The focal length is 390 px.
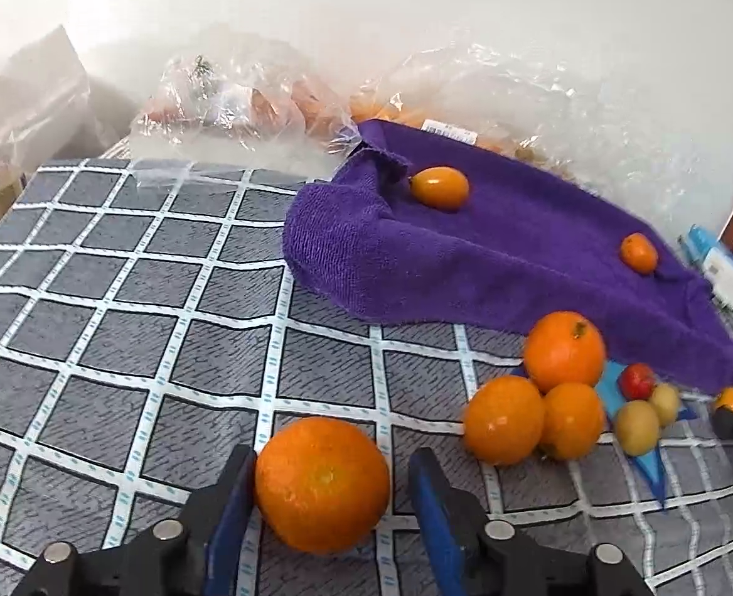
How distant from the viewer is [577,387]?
140 millimetres

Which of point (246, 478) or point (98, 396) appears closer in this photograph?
point (246, 478)

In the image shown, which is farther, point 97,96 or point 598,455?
point 97,96

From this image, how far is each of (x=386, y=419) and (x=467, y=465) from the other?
0.04m

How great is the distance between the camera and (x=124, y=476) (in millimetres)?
96

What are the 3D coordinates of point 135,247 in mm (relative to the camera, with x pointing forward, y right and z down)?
(183, -124, -32)

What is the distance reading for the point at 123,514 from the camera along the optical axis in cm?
8.6

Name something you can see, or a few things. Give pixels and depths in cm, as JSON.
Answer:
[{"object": "large orange", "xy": [322, 483], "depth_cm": 9.0}, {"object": "checked cloth", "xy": [101, 325], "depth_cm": 13.9}]

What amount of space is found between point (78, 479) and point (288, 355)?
9.2cm

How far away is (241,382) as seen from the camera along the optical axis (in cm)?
13.5

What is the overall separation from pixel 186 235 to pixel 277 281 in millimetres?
66

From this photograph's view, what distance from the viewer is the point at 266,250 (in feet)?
0.66

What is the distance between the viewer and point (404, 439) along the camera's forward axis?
13.3 cm

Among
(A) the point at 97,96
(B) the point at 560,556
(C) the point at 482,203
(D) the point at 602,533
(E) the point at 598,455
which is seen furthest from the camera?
(A) the point at 97,96

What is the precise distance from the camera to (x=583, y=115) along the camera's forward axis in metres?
0.41

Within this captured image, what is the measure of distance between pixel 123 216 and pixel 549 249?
0.30 m

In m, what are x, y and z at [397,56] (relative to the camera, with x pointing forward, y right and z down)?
(0.414, 0.044, -0.303)

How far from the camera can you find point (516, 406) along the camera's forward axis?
0.13 meters
